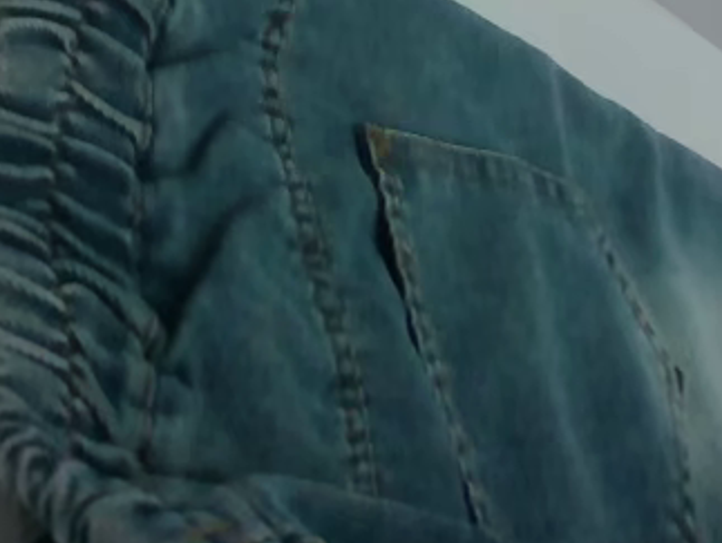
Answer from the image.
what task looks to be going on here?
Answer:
probably handling or folding clothing
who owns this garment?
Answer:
Can't tell who owns it from the photo.
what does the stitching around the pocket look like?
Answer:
raised, puckered seam lines
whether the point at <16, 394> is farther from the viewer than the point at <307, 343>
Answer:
No.
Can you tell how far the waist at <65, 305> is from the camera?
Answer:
Estimated at 25.3 cm.
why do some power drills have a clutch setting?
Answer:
It limits the torque so screws don't get overdriven or stripped.
